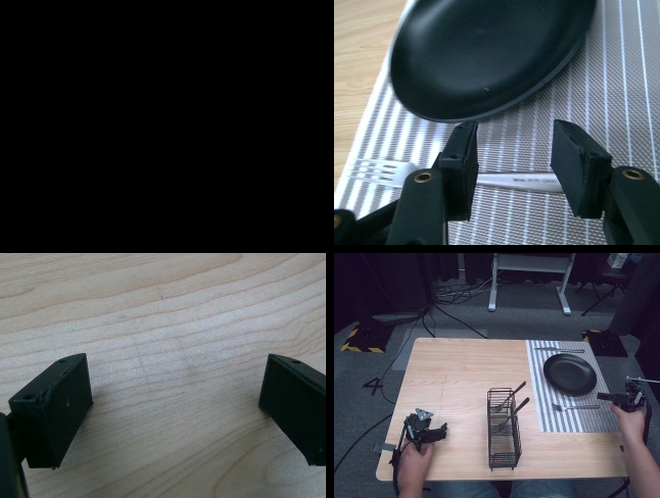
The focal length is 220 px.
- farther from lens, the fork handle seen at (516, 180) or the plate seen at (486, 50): The plate
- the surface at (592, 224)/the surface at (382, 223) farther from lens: The surface at (592, 224)
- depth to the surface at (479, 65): 210 millimetres
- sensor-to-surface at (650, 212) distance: 53 millimetres
